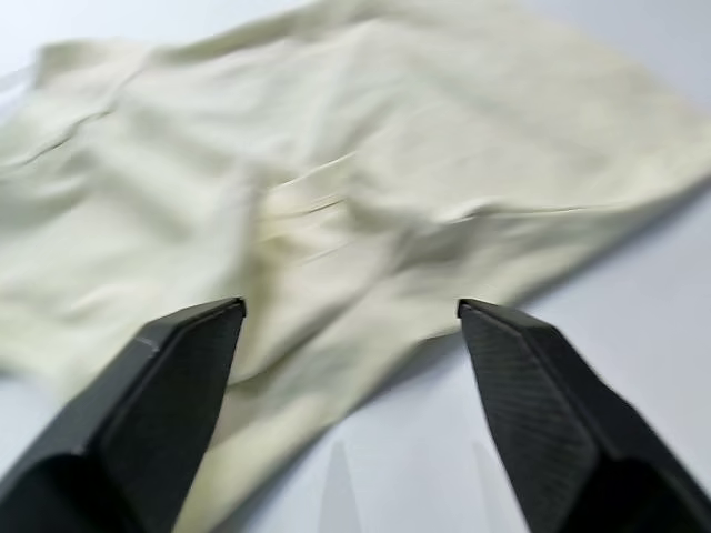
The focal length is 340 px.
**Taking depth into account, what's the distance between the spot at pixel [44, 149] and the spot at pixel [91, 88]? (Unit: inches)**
2.3 inches

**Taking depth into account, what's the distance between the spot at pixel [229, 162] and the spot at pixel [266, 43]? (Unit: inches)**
4.6 inches

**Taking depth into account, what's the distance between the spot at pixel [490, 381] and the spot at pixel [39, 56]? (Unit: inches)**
15.0 inches

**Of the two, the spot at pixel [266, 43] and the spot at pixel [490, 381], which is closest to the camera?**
the spot at pixel [490, 381]

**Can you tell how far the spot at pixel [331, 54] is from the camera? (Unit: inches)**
9.9 inches

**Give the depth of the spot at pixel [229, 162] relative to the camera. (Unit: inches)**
8.2 inches

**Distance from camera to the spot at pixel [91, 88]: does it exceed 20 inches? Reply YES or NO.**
NO

